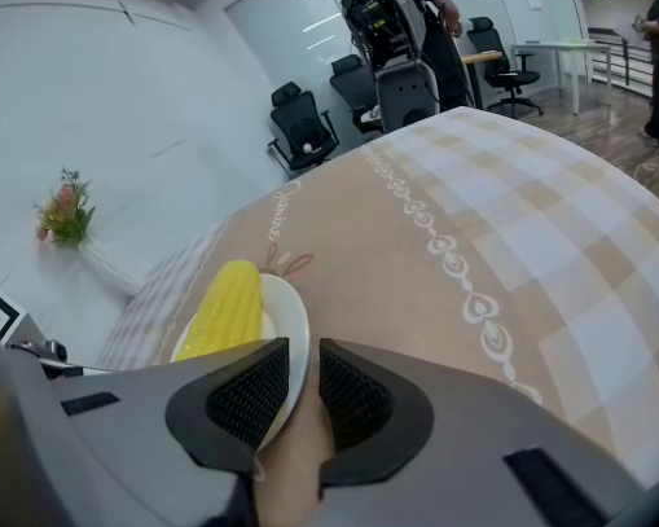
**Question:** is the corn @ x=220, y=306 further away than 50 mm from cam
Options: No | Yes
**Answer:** Yes

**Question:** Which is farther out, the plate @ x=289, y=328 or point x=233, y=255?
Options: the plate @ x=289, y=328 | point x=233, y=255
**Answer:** point x=233, y=255

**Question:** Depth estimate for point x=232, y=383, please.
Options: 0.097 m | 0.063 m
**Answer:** 0.063 m

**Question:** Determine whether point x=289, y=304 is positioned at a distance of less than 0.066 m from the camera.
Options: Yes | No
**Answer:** No

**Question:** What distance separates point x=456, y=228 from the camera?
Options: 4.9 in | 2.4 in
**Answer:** 4.9 in

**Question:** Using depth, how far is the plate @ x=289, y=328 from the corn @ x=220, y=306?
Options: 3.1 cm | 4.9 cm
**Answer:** 4.9 cm

